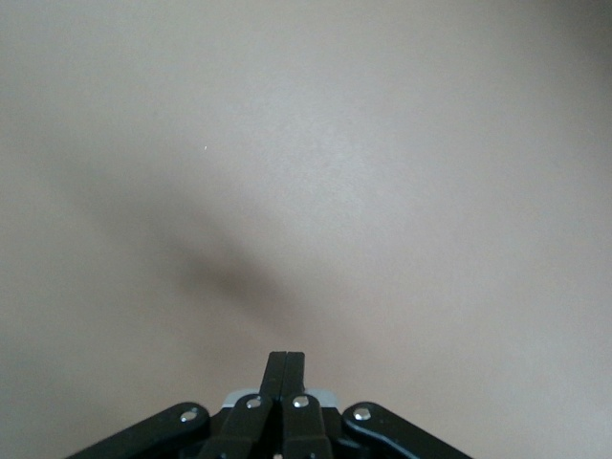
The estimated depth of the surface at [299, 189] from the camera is 0.29 m.
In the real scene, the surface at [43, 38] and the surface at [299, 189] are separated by 0.22 m, point to point.
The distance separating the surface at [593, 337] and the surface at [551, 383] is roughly 0.06 m.
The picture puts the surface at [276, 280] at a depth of 0.30 m.
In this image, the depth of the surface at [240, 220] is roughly 0.29 m.
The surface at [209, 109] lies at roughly 0.28 m from the camera.
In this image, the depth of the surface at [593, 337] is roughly 0.33 m.
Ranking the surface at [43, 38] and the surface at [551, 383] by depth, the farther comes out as the surface at [551, 383].
